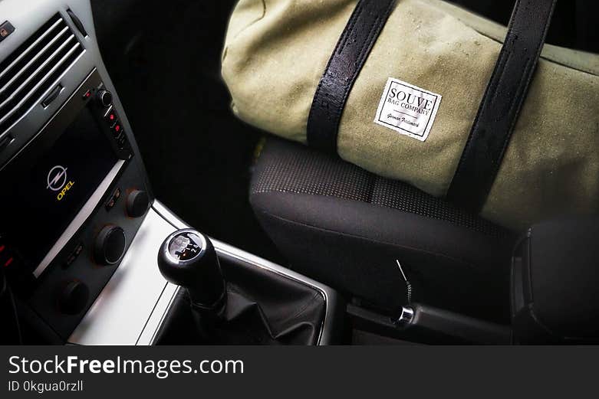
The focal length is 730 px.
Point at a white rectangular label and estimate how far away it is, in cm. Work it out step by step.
Location: (407, 109)
Edge pixels: (382, 96), (432, 122)
Span in pixels = √((432 - 382)² + (122 - 96)²) = 56 px
True span ≈ 6.1 cm
Depth = focal length × true span / span in pixels = 730 × 6.1 / 56 = 79.5 cm
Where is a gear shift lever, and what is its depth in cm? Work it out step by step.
Location: (194, 269)
Edge pixels: (172, 233), (221, 314)
Span in pixels = √((221 - 172)² + (314 - 233)²) = 95 px
True span ≈ 9.5 cm
Depth = focal length × true span / span in pixels = 730 × 9.5 / 95 = 73.0 cm
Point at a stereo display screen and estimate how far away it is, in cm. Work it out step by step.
Location: (57, 187)
Edge pixels: (18, 250), (97, 124)
Span in pixels = √((97 - 18)² + (250 - 124)²) = 149 px
True span ≈ 15.1 cm
Depth = focal length × true span / span in pixels = 730 × 15.1 / 149 = 74.0 cm
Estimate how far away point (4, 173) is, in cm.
66.6
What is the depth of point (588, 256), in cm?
63.2
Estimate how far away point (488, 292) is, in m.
0.790
